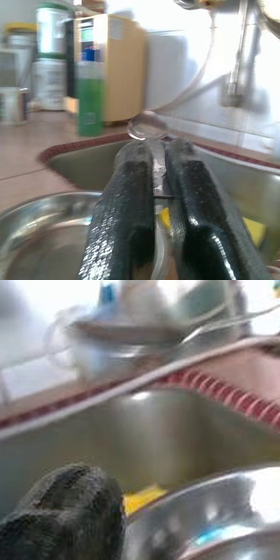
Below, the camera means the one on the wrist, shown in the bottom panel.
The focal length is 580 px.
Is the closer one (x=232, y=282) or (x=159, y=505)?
(x=159, y=505)

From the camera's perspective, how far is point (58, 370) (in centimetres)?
67.9

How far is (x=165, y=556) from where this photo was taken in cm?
27.2

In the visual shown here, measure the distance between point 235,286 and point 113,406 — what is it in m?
0.19

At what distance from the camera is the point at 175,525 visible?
0.28m

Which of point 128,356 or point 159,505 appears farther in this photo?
point 128,356

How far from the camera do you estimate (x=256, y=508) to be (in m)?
0.28

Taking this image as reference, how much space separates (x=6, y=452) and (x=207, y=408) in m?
0.20

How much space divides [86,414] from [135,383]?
59mm

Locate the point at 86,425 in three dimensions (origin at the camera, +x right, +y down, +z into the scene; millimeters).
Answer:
(-53, 6, 604)

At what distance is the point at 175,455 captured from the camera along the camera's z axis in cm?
62.2

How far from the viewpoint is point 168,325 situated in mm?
590

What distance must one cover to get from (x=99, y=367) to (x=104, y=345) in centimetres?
2.6

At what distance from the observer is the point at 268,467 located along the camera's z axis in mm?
281

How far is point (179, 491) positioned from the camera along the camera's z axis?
287 millimetres

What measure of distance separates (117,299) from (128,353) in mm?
59

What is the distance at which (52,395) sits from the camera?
64.7cm

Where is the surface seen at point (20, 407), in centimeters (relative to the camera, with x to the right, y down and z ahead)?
(-12.4, -1.3, 63.8)

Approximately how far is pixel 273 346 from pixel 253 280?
76 millimetres

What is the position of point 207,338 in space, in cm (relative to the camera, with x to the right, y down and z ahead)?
(7.1, -8.6, 59.8)
